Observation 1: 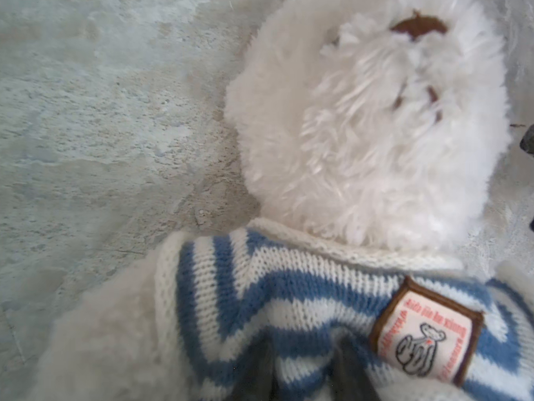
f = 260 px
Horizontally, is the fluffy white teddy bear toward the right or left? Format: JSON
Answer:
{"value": "right"}
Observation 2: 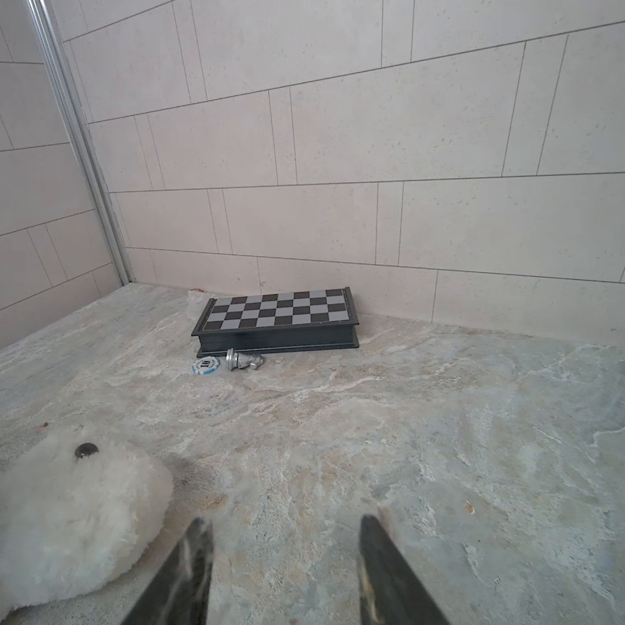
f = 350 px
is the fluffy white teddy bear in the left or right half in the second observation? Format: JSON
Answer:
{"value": "left"}
